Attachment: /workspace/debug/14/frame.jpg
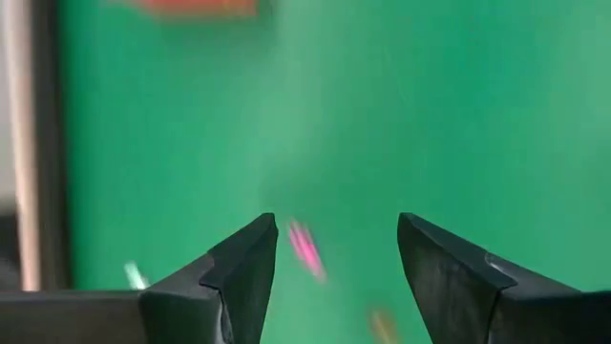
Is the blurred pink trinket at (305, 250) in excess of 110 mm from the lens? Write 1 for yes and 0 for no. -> 1
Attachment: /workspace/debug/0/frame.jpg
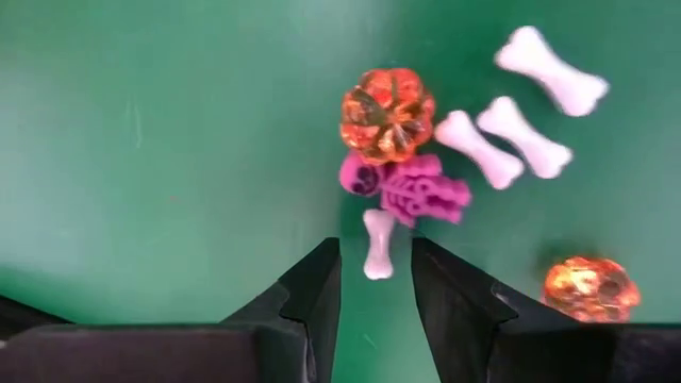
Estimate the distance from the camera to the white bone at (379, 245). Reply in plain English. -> From the lens, the white bone at (379, 245) is about 110 mm away.
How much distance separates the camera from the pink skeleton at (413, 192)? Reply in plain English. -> The depth of the pink skeleton at (413, 192) is 96 mm.
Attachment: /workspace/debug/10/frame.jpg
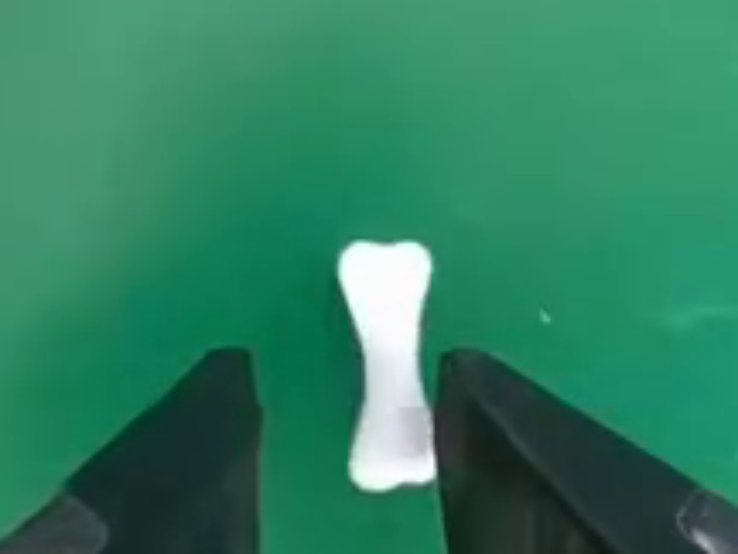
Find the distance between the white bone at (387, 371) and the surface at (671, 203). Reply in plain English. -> Between the white bone at (387, 371) and the surface at (671, 203), the distance is 34 mm.
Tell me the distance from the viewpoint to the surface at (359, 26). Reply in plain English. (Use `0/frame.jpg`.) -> The scene depth at the surface at (359, 26) is 85 mm.
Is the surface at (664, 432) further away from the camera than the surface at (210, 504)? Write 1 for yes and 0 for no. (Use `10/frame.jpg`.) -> 1
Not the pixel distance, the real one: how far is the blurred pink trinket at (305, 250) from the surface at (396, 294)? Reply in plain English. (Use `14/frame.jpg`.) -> A string stretched from the blurred pink trinket at (305, 250) to the surface at (396, 294) would measure 82 mm.
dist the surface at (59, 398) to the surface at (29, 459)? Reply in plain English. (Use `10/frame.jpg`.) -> The estimated distance from the surface at (29, 459) to the surface at (59, 398) is 7 mm.
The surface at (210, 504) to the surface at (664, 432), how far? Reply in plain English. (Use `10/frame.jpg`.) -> The surface at (210, 504) and the surface at (664, 432) are 62 mm apart.
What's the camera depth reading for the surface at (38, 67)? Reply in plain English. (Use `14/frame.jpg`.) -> The surface at (38, 67) appears at a camera distance of 278 mm.
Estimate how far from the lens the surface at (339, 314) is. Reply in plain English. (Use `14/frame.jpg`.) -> The distance between the lens and the surface at (339, 314) is 255 mm.
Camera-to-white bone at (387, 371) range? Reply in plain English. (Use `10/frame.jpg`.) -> The camera is separated from the white bone at (387, 371) by 117 mm.
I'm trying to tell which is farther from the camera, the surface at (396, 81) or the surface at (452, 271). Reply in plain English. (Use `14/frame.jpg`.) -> Of the surface at (396, 81) and the surface at (452, 271), the one farther from the camera is the surface at (396, 81).
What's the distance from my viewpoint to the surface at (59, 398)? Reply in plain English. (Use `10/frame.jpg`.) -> The z-distance from the camera to the surface at (59, 398) is 114 mm.
